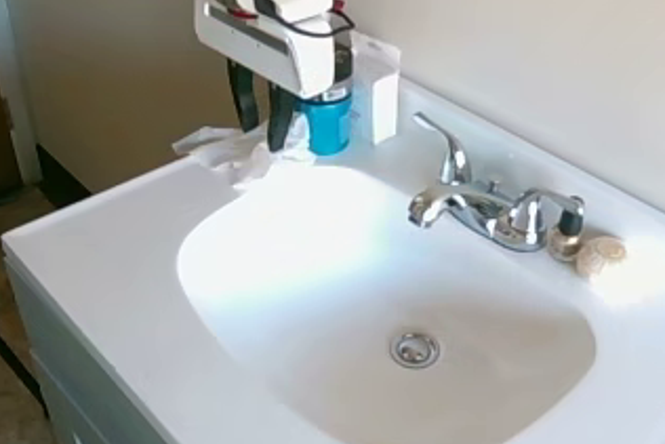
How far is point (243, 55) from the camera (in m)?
0.88
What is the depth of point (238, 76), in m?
0.91
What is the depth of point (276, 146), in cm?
91.2
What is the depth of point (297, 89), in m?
0.82
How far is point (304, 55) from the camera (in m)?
0.80
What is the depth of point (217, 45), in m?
0.91
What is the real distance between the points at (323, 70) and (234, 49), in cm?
12.3
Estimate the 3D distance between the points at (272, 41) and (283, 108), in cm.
8.2
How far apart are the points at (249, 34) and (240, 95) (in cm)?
9.2
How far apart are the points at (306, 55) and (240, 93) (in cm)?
15.3
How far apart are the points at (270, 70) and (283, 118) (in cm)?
6.5
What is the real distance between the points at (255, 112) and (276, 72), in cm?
11.9
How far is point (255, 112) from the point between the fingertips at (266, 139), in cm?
3.5
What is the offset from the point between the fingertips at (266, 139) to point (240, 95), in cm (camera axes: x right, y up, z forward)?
-2.6, 4.9, -1.6
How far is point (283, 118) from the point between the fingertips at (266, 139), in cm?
5.9
